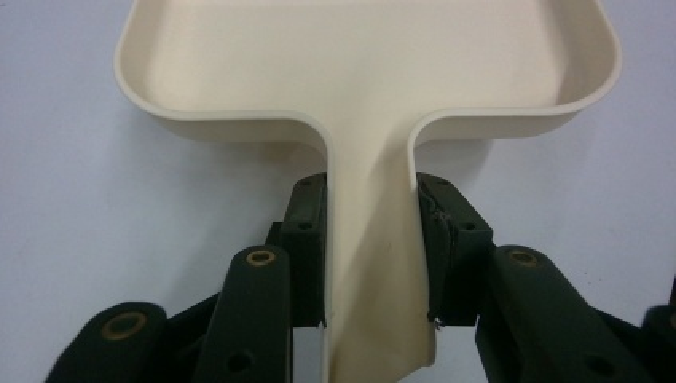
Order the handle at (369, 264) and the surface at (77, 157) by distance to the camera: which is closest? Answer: The handle at (369, 264)
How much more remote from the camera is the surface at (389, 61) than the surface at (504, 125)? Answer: 28 mm
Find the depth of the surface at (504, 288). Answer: 62 mm
